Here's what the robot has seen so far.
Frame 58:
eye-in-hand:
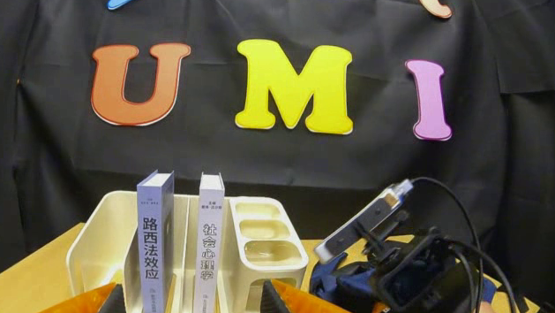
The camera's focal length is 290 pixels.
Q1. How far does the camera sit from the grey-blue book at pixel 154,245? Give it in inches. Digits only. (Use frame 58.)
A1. 13.5

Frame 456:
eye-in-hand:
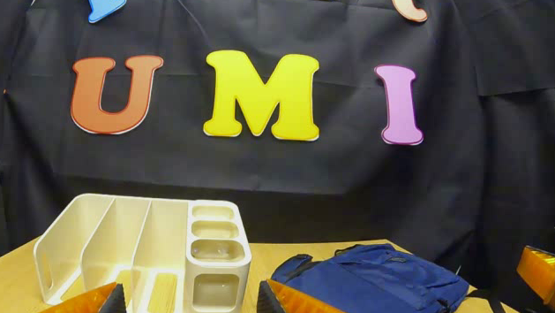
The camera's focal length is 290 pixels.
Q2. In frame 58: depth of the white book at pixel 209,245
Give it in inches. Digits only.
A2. 14.5

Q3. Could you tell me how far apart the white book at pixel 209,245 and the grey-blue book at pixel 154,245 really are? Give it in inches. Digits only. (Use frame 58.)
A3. 3.0

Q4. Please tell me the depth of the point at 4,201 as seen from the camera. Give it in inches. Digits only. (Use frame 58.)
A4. 22.1

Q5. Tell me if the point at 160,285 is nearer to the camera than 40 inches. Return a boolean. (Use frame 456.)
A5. True

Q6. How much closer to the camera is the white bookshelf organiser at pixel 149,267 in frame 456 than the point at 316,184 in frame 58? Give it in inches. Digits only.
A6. 11.5

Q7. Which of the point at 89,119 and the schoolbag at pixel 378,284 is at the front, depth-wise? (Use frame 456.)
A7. schoolbag at pixel 378,284

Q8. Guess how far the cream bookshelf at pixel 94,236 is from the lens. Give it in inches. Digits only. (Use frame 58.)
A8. 14.8

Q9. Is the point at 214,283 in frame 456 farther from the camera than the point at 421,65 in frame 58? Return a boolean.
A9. False

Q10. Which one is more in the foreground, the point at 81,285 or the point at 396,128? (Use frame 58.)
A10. point at 81,285

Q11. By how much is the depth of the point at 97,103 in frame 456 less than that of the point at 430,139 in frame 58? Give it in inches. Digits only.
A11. 6.0

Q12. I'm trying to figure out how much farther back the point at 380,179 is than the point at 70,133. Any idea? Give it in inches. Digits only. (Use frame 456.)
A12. 8.6

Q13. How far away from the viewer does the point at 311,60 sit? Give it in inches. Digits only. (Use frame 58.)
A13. 33.2

